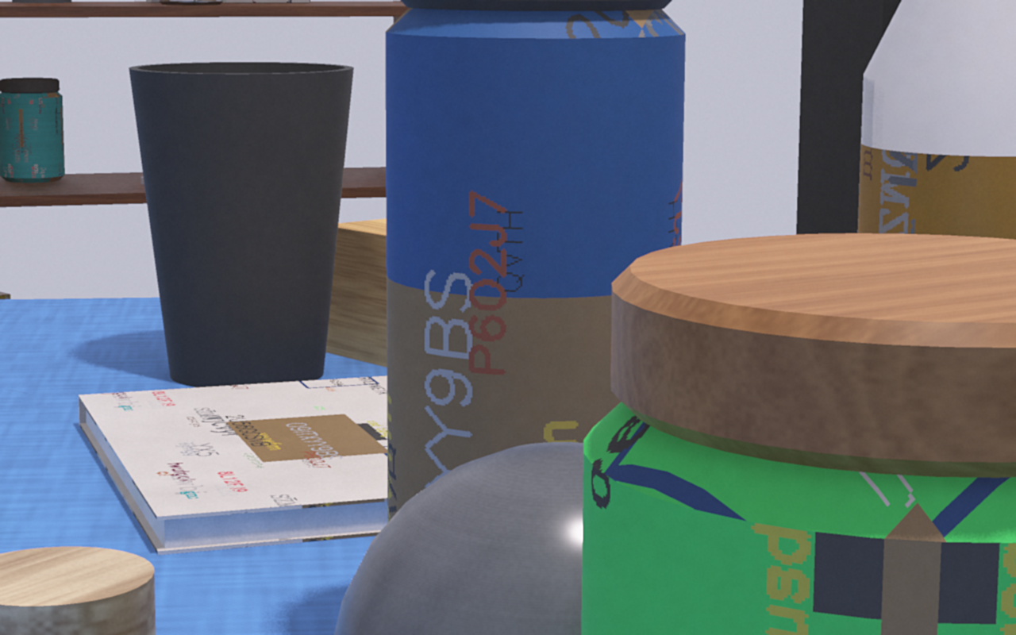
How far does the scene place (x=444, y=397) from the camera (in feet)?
1.359

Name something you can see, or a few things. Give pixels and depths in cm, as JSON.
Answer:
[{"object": "cup", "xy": [244, 213], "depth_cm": 69.3}]

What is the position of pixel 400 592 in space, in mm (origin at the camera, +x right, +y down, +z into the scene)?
(-16, 40, 304)

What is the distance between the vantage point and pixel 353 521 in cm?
53.3

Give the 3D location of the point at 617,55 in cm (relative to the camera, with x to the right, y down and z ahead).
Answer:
(2.1, -5.0, 40.1)

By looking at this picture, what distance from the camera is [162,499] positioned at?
530 mm

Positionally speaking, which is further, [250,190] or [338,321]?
[338,321]

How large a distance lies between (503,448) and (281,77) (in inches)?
11.90

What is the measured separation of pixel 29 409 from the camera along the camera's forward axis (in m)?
0.680

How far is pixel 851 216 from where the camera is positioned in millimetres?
3815

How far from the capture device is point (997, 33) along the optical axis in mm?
487

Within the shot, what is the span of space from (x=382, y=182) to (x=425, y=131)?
6.758 ft

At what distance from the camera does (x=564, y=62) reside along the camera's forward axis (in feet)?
1.304

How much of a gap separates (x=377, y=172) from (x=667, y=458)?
2368 mm

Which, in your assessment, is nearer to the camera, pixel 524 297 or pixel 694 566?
pixel 694 566

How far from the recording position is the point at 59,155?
2.445m

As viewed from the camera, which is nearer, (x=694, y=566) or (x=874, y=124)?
(x=694, y=566)
